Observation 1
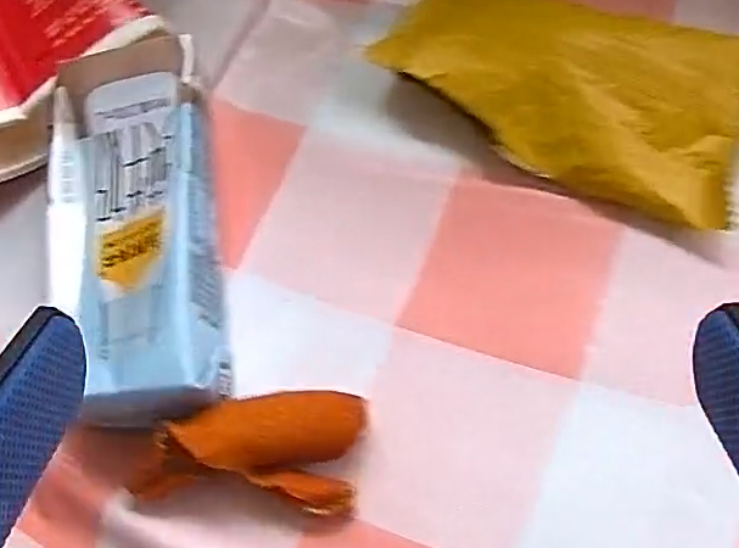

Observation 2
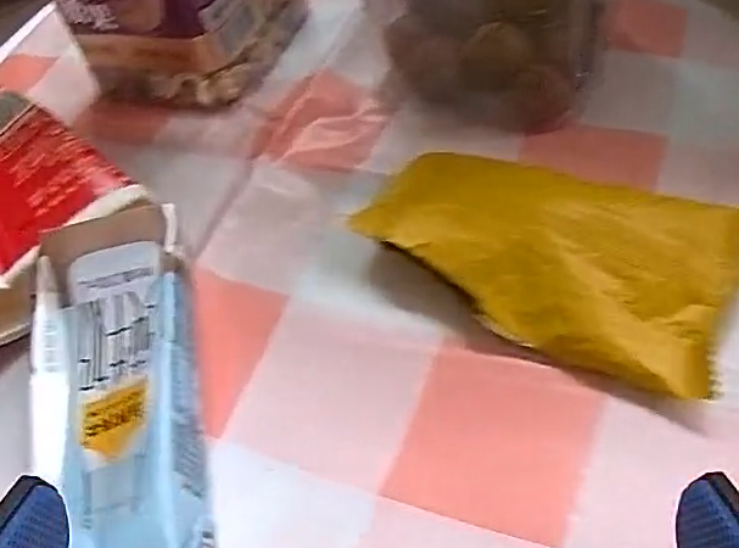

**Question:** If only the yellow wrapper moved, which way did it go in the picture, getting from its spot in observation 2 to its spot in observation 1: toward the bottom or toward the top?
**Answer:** toward the top

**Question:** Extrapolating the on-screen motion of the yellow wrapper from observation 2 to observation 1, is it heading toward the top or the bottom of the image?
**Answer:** the top

